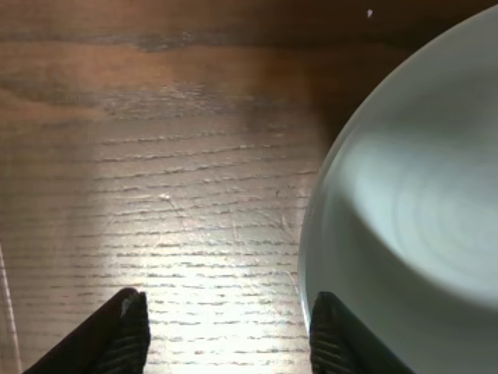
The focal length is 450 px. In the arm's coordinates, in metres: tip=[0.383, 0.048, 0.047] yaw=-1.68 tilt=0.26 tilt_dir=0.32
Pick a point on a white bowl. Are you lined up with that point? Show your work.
White bowl: pixel (486, 233)
Going straight down, the gripper lands at: (243, 231)
Offset right in the image: about 0.076 m
Offset up in the image: about 0.004 m
Image right, in the arm's axes = (cos(yaw), sin(yaw)) = (cos(-1.68), sin(-1.68)) = (-0.109, -0.994)
Image up, in the arm's axes = (-sin(yaw), cos(yaw)) = (0.994, -0.109)
Move = offset right * image right + offset up * image up = 0.076 * (-0.109, -0.994) + 0.004 * (0.994, -0.109) = (-0.004, -0.076) m
New position = tip + move = (0.383, 0.048) + (-0.004, -0.076) = (0.379, -0.028) m
Distance to move = sqrt((-0.004)^2 + (-0.076)^2) = 0.076 m
Lined up (within 0.02 m)? 0.076 >= 0.02, so no
